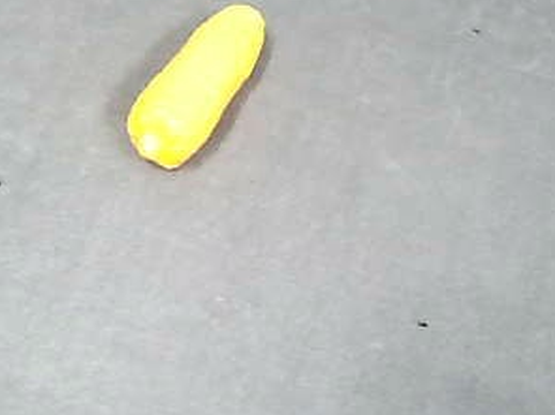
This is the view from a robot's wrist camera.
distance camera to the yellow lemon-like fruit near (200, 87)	48.6 cm
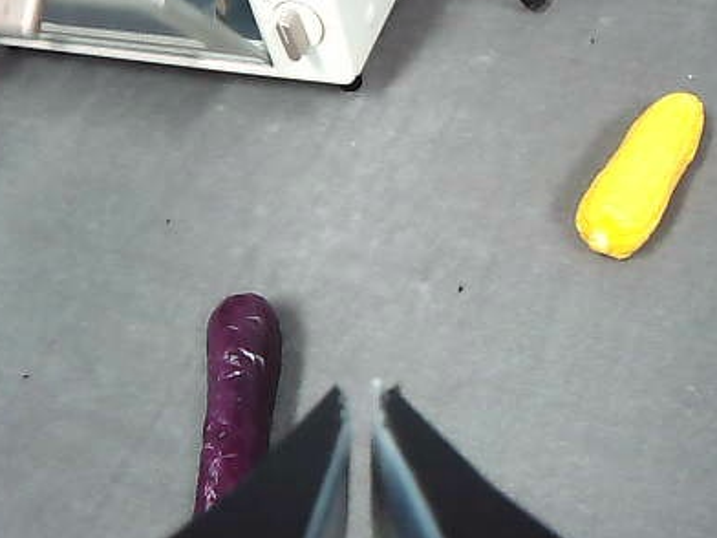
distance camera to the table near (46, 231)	59.2 cm
